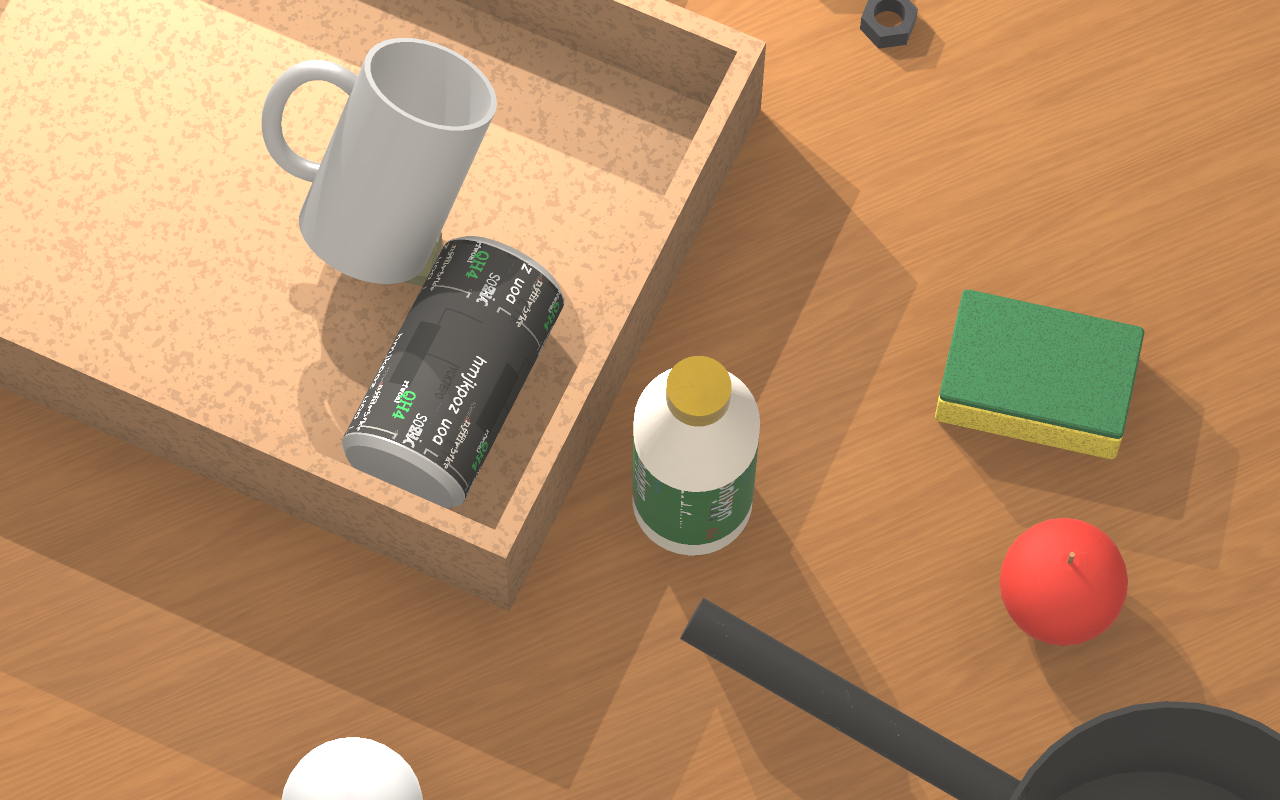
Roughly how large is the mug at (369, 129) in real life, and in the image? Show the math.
True span ≈ 11.5 cm
Opposite edges: (314, 251), (411, 38)
Apparent span = sqrt((411 - 314)^2 + (251 - 38)^2) = 234 px
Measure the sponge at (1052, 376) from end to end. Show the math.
True span ≈ 9.2 cm
Opposite edges: (948, 354), (1131, 394)
Apparent span = sqrt((1131 - 948)^2 + (394 - 354)^2) = 187 px
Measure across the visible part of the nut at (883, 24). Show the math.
True span ≈ 2.8 cm
Opposite edges: (860, 24), (914, 24)
Apparent span = 914 - 860 = 54 px
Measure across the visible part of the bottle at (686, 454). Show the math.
True span ≈ 5.8 cm
Opposite edges: (633, 454), (756, 456)
Apparent span = sqrt((756 - 633)^2 + (456 - 454)^2) = 123 px
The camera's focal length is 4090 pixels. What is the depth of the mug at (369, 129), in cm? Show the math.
Distance = focal length * true span / apparent span = 4090 * 11.5 / 234 = 201.0 cm
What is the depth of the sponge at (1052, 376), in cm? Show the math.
Distance = focal length * true span / apparent span = 4090 * 9.2 / 187 = 201.2 cm
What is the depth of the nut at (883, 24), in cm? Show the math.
Distance = focal length * true span / apparent span = 4090 * 2.8 / 54 = 212.1 cm
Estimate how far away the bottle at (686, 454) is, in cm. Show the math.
Distance = focal length * true span / apparent span = 4090 * 5.8 / 123 = 192.9 cm
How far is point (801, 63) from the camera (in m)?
2.104
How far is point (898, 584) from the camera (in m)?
1.996
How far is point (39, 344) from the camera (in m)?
1.959
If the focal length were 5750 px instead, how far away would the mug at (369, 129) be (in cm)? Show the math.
Distance = focal length * true span / apparent span = 5750 * 11.5 / 234 = 282.6 cm
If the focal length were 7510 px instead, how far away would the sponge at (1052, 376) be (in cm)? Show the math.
Distance = focal length * true span / apparent span = 7510 * 9.2 / 187 = 369.5 cm
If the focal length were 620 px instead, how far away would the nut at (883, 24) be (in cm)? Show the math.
Distance = focal length * true span / apparent span = 620 * 2.8 / 54 = 32.1 cm
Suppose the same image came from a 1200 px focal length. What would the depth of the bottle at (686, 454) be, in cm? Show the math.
Distance = focal length * true span / apparent span = 1200 * 5.8 / 123 = 56.6 cm
